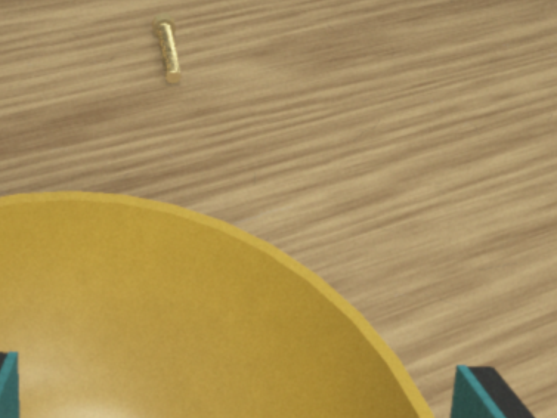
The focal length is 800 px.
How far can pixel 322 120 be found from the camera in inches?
11.74

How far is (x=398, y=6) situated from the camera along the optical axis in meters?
0.362

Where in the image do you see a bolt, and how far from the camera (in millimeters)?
(167, 45), 303 millimeters

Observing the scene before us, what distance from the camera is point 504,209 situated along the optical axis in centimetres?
28.1

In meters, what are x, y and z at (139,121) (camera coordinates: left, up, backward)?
(0.049, 0.031, -0.280)

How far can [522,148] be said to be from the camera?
0.306 m

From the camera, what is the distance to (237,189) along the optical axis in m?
0.265

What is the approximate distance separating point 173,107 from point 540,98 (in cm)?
14.4

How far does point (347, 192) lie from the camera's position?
27.4cm

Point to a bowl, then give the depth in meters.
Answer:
(118, 389), 0.197 meters

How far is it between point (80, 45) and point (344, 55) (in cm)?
10.7

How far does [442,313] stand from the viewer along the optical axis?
0.804 feet

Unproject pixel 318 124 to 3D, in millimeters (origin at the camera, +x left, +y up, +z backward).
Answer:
(-14, 31, -296)

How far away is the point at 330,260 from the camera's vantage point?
25.1 cm
